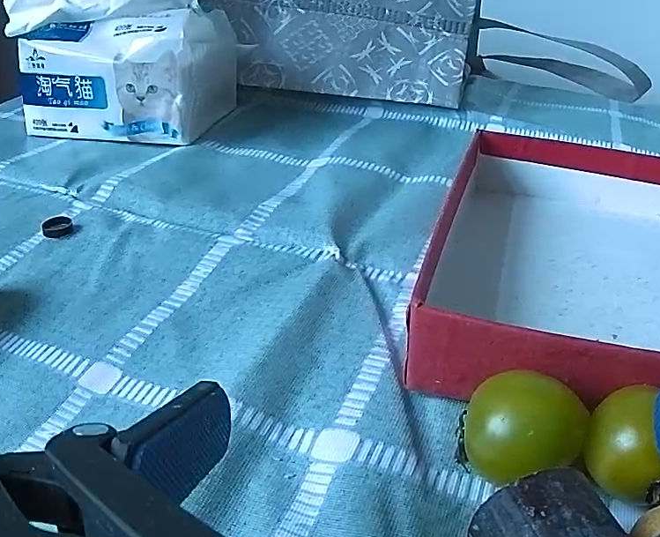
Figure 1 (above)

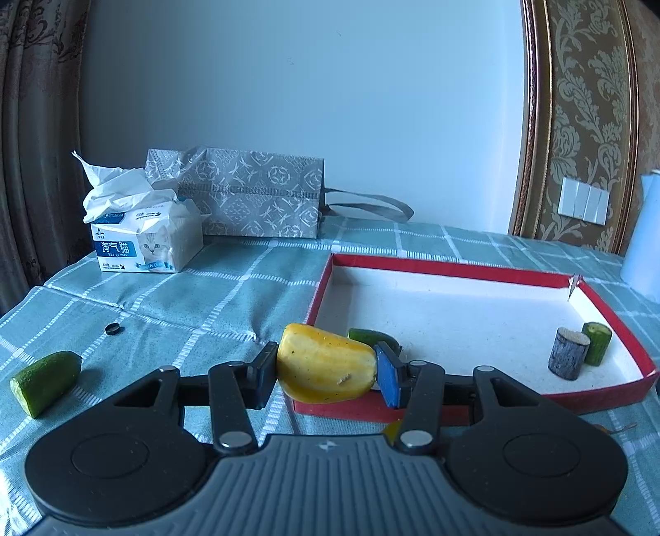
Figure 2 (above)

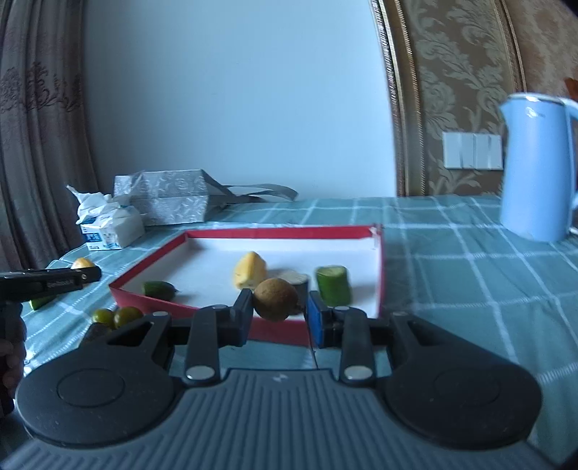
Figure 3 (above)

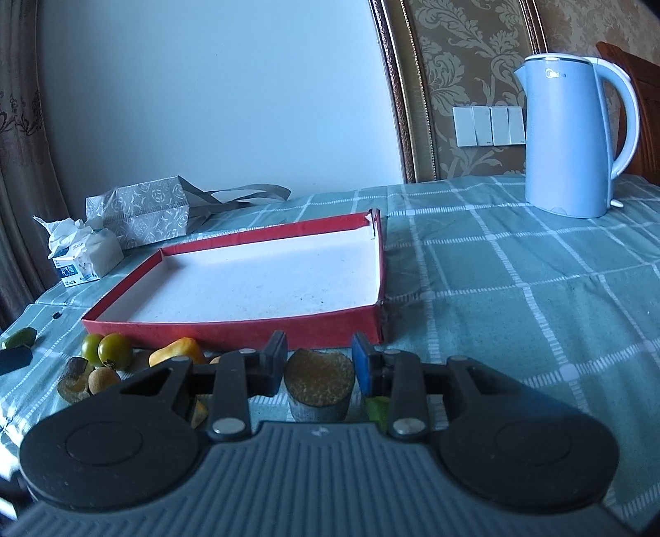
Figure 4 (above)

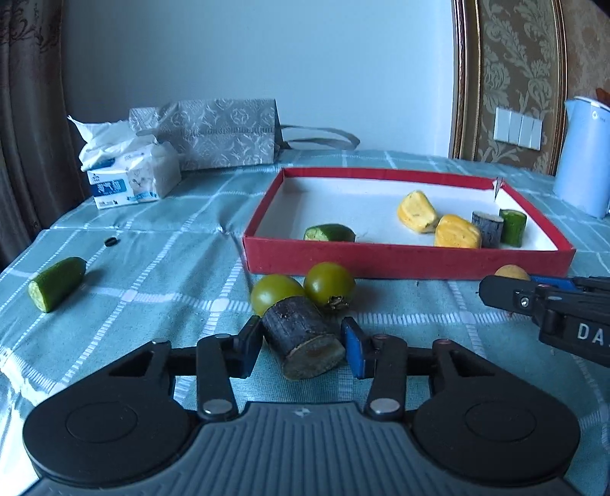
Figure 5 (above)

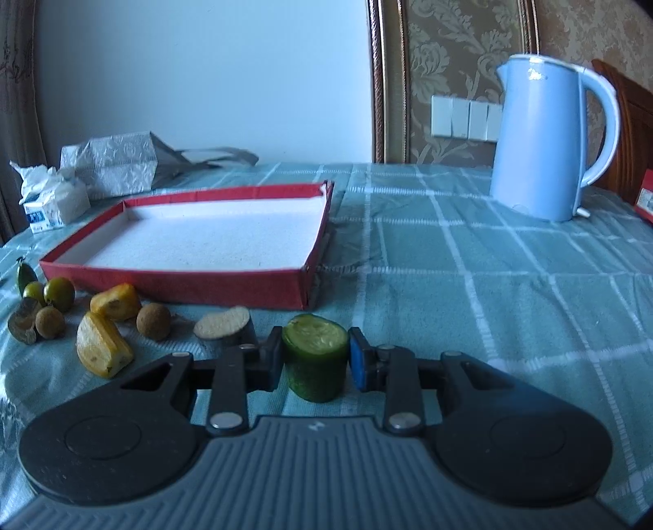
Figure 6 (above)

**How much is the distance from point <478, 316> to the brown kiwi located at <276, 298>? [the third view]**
209 mm

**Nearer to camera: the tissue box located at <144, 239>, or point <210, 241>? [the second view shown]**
It's the tissue box located at <144, 239>.

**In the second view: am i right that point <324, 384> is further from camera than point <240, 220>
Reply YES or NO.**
NO.

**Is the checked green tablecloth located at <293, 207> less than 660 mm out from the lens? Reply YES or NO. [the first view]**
YES.

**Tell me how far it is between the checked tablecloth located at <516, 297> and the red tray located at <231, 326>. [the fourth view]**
About 226 mm apart.

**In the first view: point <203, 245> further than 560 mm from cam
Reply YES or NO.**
NO.

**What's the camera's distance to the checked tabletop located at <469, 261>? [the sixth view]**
Close to 256 mm.

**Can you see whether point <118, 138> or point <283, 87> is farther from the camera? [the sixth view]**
Farther: point <283, 87>

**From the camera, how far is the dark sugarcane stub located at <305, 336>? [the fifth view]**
Around 123 mm.

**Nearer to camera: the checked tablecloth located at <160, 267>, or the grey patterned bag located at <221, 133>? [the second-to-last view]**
That would be the checked tablecloth.

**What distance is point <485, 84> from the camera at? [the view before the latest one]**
It's about 506 mm away.

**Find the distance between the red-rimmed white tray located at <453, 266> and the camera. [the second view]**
317 mm.

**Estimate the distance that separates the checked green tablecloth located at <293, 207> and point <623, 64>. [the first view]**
About 364 mm apart.

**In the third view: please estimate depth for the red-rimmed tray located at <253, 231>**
407 mm.

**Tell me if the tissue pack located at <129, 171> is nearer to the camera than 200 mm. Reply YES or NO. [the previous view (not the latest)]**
NO.

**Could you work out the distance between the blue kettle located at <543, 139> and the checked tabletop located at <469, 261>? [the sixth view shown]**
Around 231 mm, point to point.

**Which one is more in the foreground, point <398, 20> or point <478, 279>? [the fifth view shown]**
Closer: point <478, 279>

